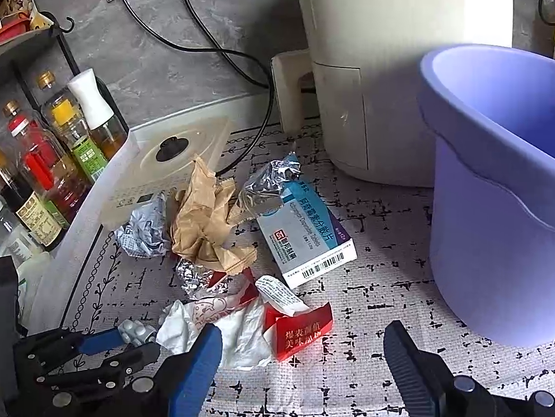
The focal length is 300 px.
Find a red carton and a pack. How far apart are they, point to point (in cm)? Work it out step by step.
Red carton: pixel (301, 335), depth ≈ 21.0 cm
Pack: pixel (136, 331), depth ≈ 22.8 cm
Gap across the image ≈ 14.5 cm
Depth gap = 22.8 - 21.0 = 1.8 cm
Total distance = √(gap across the image² + depth gap²) = √(14.5² + 1.8²) = 14.6 cm
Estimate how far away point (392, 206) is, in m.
0.293
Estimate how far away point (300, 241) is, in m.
0.252
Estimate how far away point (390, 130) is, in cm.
24.7
